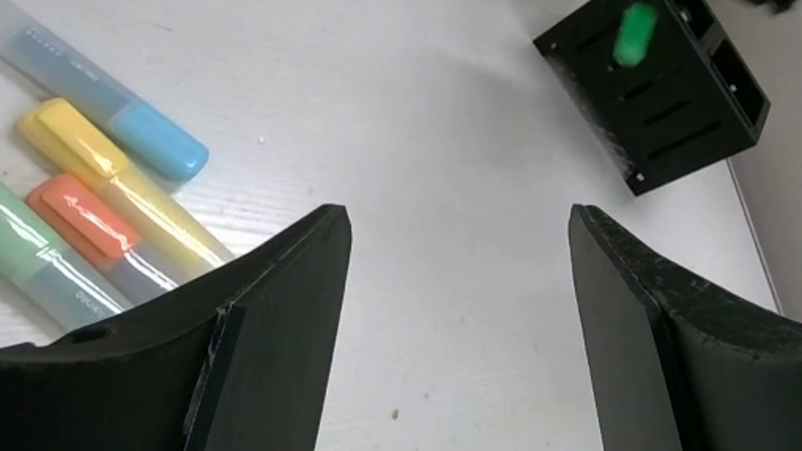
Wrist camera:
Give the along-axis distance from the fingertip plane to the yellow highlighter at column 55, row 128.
Close to 9.7 cm.

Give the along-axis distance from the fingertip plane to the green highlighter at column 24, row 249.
Close to 4.2 cm.

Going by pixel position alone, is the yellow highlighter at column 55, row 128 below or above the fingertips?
In the picture, the yellow highlighter at column 55, row 128 is above the fingertips.

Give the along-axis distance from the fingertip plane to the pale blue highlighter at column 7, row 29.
Close to 13.9 cm.

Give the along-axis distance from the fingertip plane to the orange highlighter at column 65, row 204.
Close to 6.5 cm.

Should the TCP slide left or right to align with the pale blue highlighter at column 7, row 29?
Left.

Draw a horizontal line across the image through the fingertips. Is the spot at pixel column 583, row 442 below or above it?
The spot at pixel column 583, row 442 appears below the fingertips in the image.

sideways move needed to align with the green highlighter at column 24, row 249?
Maybe 17.8 cm to the left.

